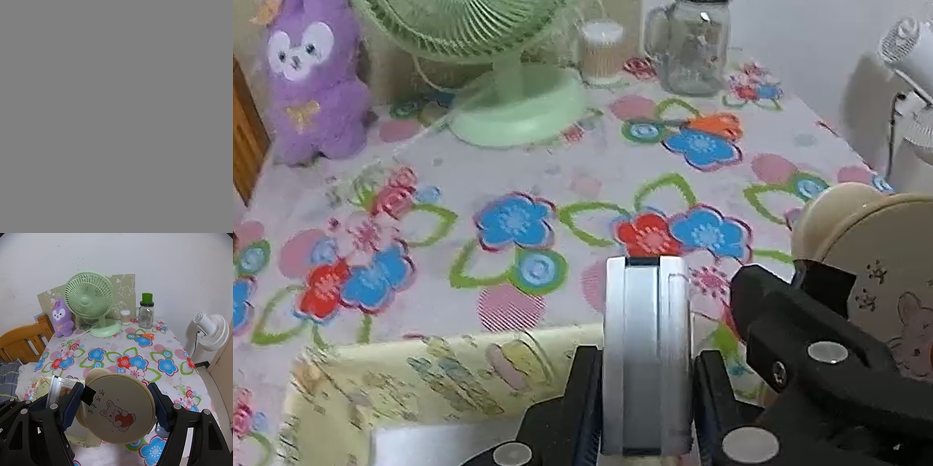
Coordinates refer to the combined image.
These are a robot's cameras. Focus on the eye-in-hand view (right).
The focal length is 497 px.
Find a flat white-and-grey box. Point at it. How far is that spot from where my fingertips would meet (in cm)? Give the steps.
Where the fingertips would meet: at (640, 362), depth ≈ 13.1 cm
Flat white-and-grey box: at (643, 355), depth ≈ 10.3 cm
Forward = object depth - fingertip depth = 10.3 - 13.1 = -2.8 cm
Right of the fingertips ≈ 0.1 cm
Down from the fingertips ≈ -0.9 cm
Straight-line distance = √(forward² + right² + down²) = √((-2.8)² + 0.1² + (-0.9)²) = 2.9 cm
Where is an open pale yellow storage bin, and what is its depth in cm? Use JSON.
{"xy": [444, 378], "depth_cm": 25.0}
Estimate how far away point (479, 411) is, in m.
0.276
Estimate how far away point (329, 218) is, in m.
0.437
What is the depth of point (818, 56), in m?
0.814
